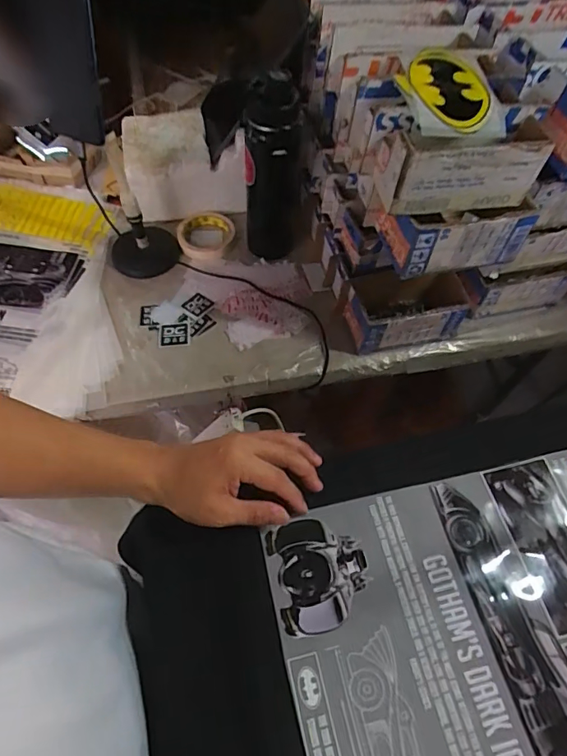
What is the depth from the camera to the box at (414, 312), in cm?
68.1
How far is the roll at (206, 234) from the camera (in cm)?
79.4
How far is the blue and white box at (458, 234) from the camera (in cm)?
55.0
